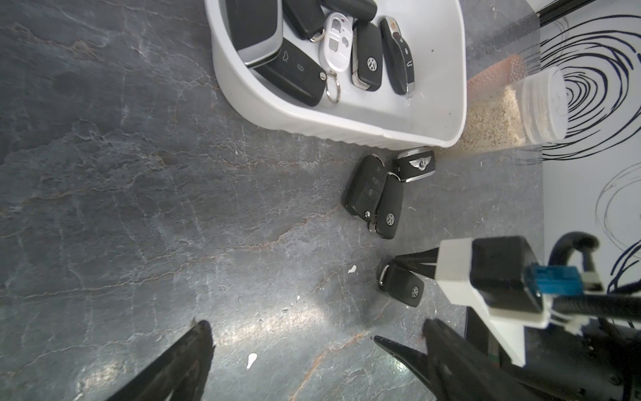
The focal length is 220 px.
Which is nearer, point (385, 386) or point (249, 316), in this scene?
point (249, 316)

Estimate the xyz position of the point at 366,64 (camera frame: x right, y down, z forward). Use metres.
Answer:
(0.049, -0.130, 0.226)

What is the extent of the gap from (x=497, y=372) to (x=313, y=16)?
0.240m

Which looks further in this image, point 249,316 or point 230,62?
point 249,316

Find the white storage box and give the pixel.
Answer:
[347,133]

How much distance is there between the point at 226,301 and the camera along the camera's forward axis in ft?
0.554

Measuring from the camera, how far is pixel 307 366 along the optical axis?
204mm

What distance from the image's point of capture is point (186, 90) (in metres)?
0.157

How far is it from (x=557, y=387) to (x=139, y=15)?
1.217 ft

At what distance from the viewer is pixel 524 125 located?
21.9cm

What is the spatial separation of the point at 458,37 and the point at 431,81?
1.70 inches

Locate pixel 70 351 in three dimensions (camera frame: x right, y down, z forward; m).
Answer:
(-0.139, 0.078, 0.125)

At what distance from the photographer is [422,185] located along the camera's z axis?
0.299 metres

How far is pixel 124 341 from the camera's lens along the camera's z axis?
0.451ft

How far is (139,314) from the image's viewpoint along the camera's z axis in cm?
14.2

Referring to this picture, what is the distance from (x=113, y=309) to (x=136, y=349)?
0.092 feet

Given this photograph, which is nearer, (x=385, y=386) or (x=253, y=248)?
(x=253, y=248)

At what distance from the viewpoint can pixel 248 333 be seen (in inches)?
6.96
